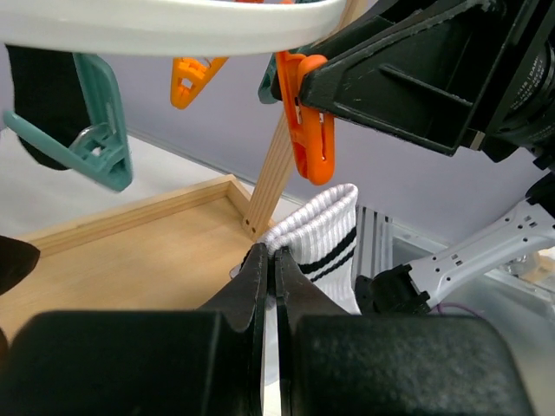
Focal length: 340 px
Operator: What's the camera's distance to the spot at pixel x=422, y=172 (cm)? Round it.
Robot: 72 centimeters
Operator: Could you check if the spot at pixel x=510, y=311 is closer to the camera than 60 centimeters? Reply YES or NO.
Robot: NO
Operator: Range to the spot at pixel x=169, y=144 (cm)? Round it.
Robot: 80 centimeters
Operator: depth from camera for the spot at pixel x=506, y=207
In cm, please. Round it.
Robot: 73 centimeters
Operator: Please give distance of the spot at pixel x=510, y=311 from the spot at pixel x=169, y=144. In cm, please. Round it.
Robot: 85 centimeters
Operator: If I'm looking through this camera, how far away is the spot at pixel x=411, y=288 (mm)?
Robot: 485 millimeters
